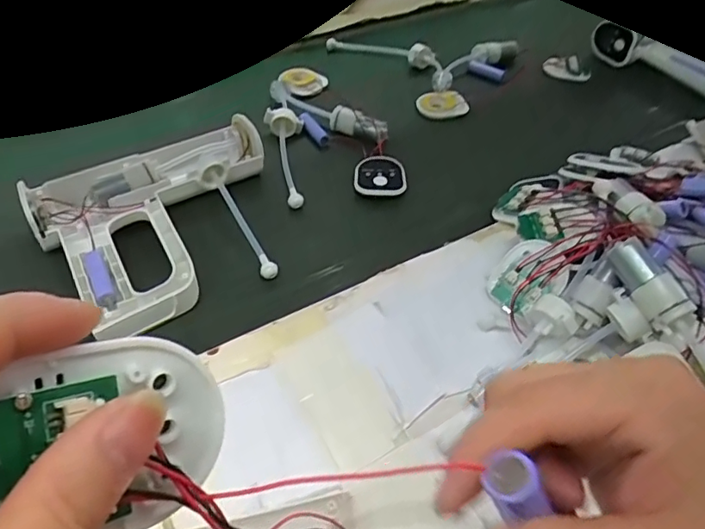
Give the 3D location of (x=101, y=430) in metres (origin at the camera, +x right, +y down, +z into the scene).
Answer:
(-0.052, 0.035, 0.118)

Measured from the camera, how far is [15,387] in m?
0.13

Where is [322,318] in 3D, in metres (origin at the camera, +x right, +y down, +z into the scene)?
(-0.022, 0.040, 0.419)

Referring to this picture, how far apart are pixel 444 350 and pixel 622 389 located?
249mm

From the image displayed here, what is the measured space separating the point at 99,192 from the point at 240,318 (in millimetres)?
172

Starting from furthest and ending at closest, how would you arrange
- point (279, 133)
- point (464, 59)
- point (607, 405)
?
1. point (464, 59)
2. point (279, 133)
3. point (607, 405)

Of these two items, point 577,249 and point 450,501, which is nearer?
point 450,501

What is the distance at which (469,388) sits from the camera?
0.38 metres

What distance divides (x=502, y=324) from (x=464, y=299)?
0.03 meters

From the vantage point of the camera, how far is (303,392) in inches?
15.09

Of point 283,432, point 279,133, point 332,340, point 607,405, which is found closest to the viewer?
point 607,405

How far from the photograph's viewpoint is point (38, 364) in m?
0.13

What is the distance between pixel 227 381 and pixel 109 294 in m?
0.13

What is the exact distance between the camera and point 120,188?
498mm

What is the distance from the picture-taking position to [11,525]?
0.10 m

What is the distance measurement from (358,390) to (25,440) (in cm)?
27.5

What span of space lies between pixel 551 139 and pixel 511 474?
60.0cm

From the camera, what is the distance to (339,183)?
1.829 feet

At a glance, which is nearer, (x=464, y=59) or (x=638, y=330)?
(x=638, y=330)

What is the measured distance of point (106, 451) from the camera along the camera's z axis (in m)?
0.12

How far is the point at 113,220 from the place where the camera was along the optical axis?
1.568 feet

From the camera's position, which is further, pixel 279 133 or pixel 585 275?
pixel 279 133

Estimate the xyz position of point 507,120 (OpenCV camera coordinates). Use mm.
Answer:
(186, -174, 682)
